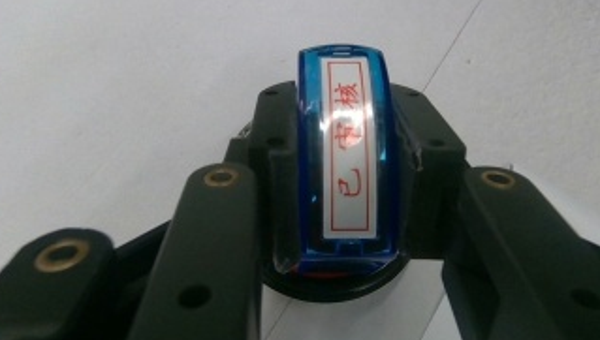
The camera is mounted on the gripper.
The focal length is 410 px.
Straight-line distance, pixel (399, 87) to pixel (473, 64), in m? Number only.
0.072
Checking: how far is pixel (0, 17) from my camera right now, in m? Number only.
0.158
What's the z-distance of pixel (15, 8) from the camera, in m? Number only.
0.160
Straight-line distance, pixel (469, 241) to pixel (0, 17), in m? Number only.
0.183
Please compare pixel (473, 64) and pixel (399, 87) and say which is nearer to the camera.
pixel (399, 87)
